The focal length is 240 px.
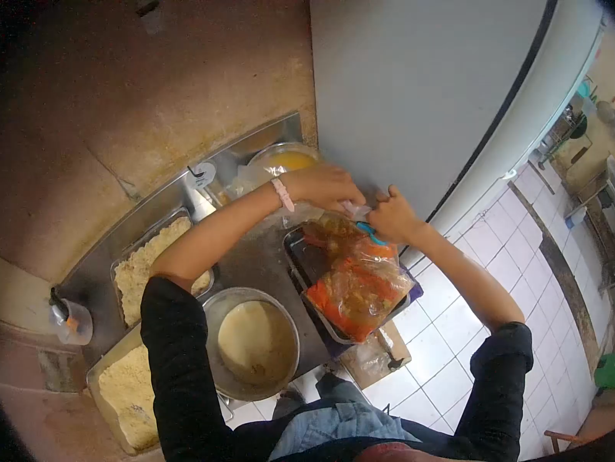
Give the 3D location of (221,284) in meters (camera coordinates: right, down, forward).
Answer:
(-0.249, 0.151, 0.635)

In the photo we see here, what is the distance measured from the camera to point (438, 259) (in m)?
0.317

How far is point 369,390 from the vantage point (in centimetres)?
113.0

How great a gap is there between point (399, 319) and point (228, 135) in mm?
1305

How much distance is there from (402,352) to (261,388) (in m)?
0.680

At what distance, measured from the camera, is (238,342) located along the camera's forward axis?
507 mm

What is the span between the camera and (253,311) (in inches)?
21.40

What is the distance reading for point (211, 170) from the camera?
0.549 meters

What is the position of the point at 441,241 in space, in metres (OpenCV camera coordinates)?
(0.206, 0.015, 0.322)

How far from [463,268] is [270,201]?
29.8cm

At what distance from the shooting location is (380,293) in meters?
0.480

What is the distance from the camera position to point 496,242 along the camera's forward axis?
1.391 m

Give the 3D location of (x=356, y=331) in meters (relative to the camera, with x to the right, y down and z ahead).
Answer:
(0.103, 0.214, 0.466)

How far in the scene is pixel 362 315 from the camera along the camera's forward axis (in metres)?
0.472

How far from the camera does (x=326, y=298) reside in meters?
0.498

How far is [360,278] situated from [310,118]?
19.17 inches
